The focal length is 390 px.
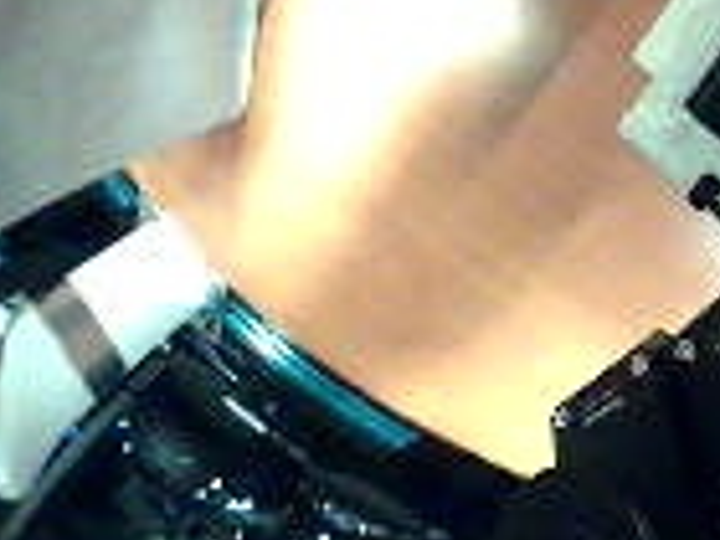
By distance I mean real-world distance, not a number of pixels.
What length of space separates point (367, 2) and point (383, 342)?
0.672 feet

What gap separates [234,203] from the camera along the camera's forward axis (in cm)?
27.1

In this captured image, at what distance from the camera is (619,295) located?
0.545 feet

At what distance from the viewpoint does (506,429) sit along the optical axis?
0.27 meters

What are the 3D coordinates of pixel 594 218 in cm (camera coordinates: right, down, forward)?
(10.1, -1.8, 14.9)

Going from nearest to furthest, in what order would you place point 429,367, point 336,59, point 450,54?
point 450,54 < point 336,59 < point 429,367

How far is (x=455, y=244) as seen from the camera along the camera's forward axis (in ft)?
0.64

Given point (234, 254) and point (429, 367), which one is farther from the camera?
point (234, 254)

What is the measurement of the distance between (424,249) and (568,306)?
8.1cm

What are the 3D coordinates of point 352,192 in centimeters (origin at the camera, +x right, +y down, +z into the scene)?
(-0.5, -4.0, 21.0)

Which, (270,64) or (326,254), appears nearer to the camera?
(270,64)

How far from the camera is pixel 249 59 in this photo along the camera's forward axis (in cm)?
19.8

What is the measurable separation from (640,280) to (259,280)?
0.25 m

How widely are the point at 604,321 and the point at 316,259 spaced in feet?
0.56

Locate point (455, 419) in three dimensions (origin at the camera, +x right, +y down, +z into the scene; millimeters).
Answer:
(62, 114, 292)

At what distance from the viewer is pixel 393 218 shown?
0.21 metres

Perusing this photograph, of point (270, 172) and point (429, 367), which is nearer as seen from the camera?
point (270, 172)

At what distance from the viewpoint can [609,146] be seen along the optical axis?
0.417ft

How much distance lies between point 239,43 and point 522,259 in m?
0.18

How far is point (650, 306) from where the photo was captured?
0.528ft

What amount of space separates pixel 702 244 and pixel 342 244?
0.19m

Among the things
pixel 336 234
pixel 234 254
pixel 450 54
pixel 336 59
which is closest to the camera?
pixel 450 54

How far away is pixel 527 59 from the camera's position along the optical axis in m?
0.12
